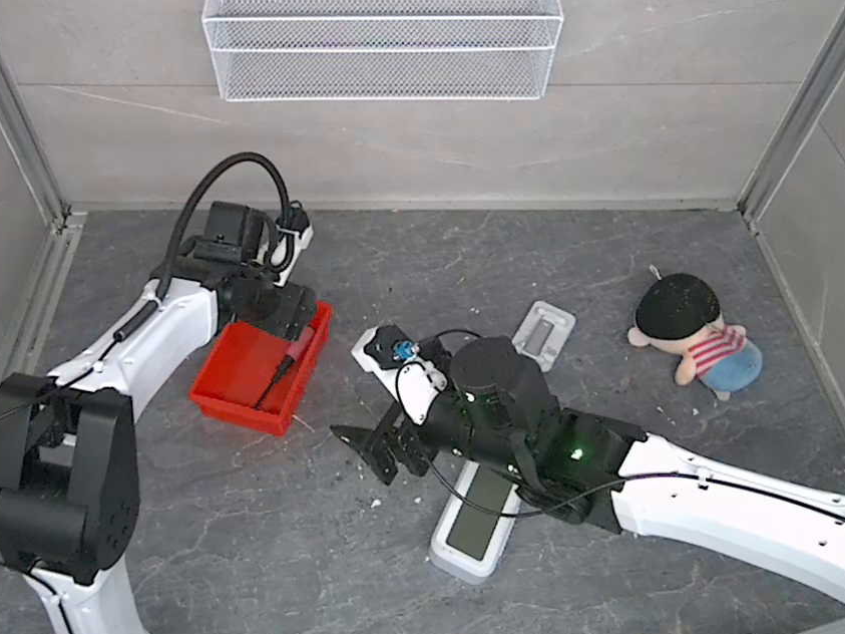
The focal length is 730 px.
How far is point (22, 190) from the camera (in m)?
1.193
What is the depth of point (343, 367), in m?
1.033
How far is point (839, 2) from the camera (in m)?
0.995
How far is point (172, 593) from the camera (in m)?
0.840
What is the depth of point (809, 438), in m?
0.971
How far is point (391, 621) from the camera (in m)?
0.821
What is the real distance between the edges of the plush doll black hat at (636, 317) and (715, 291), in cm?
11.0
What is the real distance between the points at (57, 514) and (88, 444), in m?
0.054
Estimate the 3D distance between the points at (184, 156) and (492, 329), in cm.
56.7
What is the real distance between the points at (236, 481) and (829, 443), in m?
0.782
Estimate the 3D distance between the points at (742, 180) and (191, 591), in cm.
107.0
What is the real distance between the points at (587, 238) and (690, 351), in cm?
26.9
